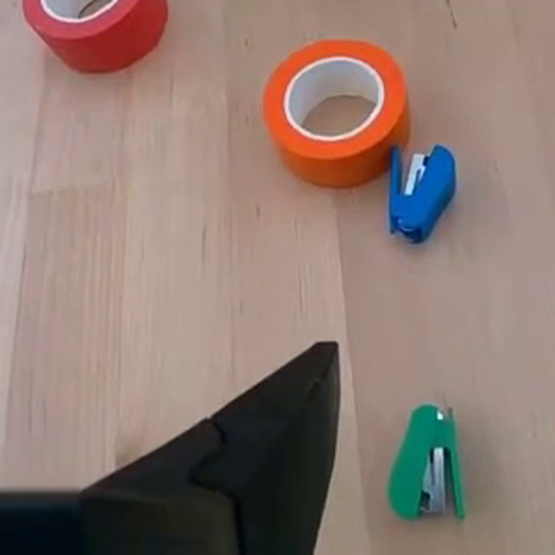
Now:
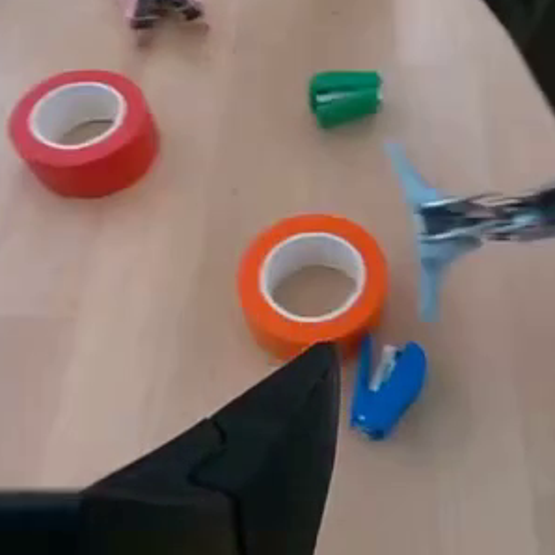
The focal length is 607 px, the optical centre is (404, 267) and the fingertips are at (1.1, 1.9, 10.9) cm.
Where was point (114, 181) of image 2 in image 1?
[131, 51]
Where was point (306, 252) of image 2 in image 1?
[324, 77]
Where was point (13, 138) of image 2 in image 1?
[31, 18]
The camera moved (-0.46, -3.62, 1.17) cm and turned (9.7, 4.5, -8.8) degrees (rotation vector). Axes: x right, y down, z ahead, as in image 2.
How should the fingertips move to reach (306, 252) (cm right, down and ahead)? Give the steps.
Same point in image 1: (324, 77)
Lens distortion: small
With the camera's turn undone = (324, 77) rotated by (-9.7, -4.5, 8.8) degrees = (301, 170)
Disparity in y = 170 - 252 = -82 px
Pixels from centre = 170 - 267 = -97 px
Depth = (focal length · move down - pixels from centre · move ahead) / disparity = (607 · (-3.62) - (-97) · 1.17) / (-82) = (-2197.34 - (-113.49)) / (-82) = -2083.85 / (-82) = 25.4 cm
Right of the camera = (x - centre x) · depth / focal length = (306 - 404) · 25.4 / 607 = -4.1 cm
Down from the camera = (y - centre y) · depth / focal length = (252 - 267) · 25.4 / 607 = -0.6 cm
From the fingertips = (right, down, depth) - fingertips = (-4.1, -0.6, 25.4) - (1.1, 1.9, 10.9) = (-5.2, -2.5, 14.5) cm
Between the fingers? no
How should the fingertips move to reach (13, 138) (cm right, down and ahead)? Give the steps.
Same point in image 1: (31, 18)
Lens distortion: small
With the camera's turn undone = (31, 18) rotated by (-9.7, -4.5, 8.8) degrees = (23, 66)
Disparity in y = 66 - 138 = -72 px
Pixels from centre = 66 - 267 = -201 px
Depth = (focal length · move down - pixels from centre · move ahead) / disparity = (607 · (-3.62) - (-201) · 1.17) / (-72) = (-2197.34 - (-235.17)) / (-72) = -1962.17 / (-72) = 27.3 cm
Right of the camera ≈ -17.8 cm
Down from the camera ≈ -5.8 cm
From the fingertips = (right, down, depth) - fingertips = (-17.8, -5.8, 27.3) - (1.1, 1.9, 10.9) = (-18.9, -7.7, 16.4) cm
Between the fingers? no
